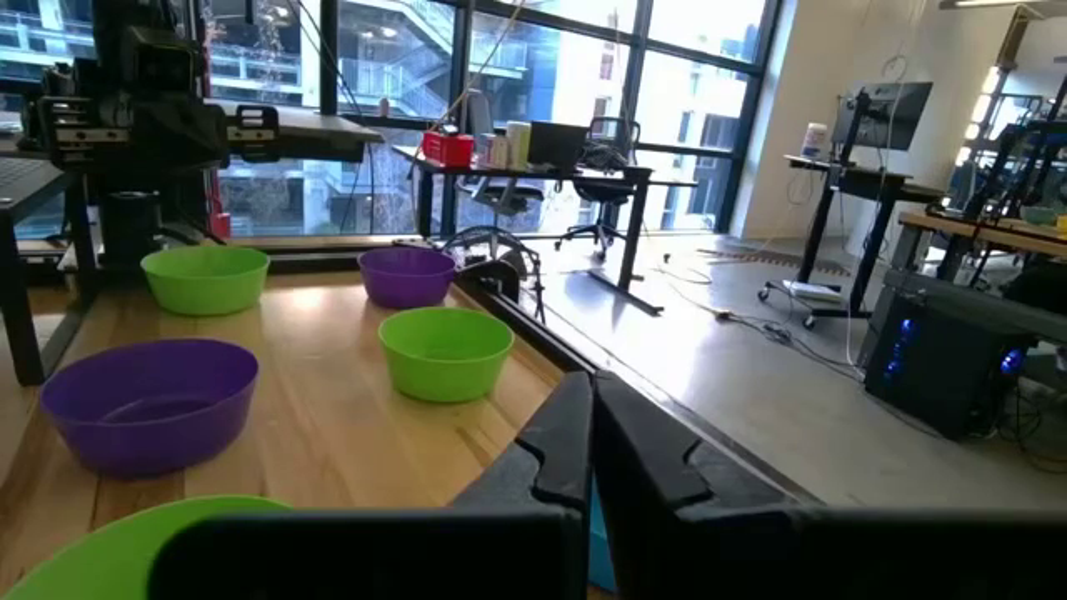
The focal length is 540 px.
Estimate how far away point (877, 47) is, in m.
4.765
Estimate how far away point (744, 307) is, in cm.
360.1
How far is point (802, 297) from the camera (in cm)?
357.5
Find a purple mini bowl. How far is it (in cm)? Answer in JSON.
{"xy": [145, 402], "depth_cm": 38.8}
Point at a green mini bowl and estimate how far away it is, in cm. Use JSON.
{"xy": [445, 344], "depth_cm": 52.6}
